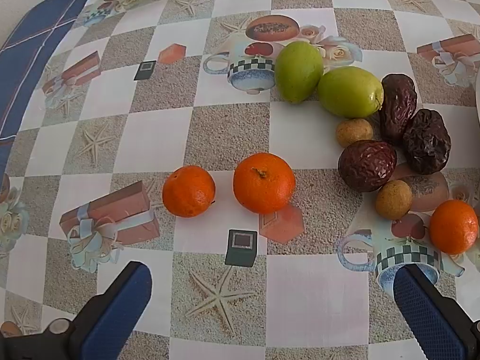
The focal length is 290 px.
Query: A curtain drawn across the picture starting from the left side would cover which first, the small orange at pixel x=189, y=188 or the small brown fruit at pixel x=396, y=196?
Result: The small orange.
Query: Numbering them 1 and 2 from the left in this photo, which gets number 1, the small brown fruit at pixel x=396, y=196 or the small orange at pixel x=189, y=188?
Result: The small orange.
